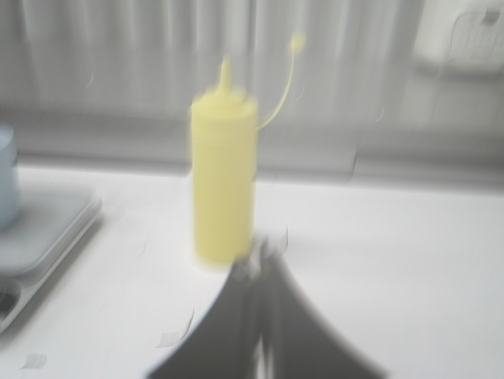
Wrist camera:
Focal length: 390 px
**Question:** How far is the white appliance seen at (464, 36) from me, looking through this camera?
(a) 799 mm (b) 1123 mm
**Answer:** a

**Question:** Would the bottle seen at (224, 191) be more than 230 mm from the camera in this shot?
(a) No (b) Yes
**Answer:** b

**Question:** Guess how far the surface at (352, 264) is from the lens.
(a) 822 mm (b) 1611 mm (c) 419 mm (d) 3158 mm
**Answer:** c

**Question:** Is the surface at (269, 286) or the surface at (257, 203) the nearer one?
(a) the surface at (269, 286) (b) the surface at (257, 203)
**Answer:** a

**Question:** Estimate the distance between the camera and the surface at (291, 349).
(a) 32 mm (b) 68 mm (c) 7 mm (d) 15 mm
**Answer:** b

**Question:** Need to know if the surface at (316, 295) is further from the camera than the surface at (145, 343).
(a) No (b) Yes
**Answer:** b

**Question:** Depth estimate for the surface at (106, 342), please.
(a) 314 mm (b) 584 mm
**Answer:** a

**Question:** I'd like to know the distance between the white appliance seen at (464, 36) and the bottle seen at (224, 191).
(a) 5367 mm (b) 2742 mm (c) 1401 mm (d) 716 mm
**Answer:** d

